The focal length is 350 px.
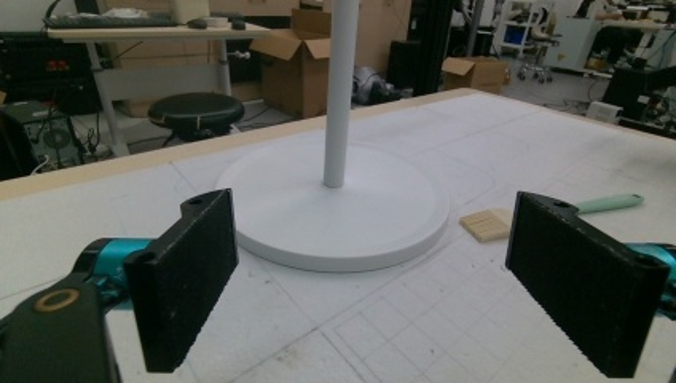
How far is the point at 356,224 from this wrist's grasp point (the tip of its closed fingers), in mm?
151

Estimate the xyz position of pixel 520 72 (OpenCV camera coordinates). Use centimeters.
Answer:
(217.0, -141.7, 409.4)

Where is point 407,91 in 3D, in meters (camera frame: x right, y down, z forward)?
(0.585, -0.846, 2.929)

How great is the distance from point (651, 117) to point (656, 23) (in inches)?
90.31

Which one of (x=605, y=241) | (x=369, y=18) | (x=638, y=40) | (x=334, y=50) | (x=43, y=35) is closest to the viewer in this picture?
(x=605, y=241)

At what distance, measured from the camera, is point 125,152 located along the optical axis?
1681 mm

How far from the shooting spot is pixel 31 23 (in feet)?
7.085

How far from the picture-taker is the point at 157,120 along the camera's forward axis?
3.537 feet

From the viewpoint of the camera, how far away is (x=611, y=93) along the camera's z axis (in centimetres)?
266.5

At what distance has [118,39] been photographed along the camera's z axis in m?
1.238

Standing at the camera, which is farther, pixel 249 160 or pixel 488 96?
pixel 488 96

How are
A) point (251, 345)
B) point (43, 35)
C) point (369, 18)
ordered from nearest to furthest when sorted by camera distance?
1. point (251, 345)
2. point (43, 35)
3. point (369, 18)

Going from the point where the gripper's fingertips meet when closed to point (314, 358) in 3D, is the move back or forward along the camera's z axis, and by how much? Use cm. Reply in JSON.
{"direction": "forward", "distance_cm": 6.4}

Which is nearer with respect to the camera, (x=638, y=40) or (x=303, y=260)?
(x=303, y=260)

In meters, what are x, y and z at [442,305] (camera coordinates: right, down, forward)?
(0.064, 0.070, 0.212)

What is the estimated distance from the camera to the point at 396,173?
0.344 metres

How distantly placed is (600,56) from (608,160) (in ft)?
16.814

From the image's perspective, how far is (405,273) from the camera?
235 millimetres

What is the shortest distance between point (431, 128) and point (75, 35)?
4.261ft

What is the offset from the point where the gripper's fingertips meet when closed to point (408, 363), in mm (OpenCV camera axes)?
(27, 81, 65)

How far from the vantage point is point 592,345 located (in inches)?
2.78

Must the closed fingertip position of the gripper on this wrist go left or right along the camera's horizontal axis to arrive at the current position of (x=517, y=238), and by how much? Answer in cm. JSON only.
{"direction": "right", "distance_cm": 4.2}

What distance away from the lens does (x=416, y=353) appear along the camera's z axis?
0.601 ft

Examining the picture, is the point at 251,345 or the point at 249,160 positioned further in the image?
the point at 249,160

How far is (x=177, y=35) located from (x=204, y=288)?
59.21 inches

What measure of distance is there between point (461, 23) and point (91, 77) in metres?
3.303

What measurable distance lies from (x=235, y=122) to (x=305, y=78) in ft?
3.954
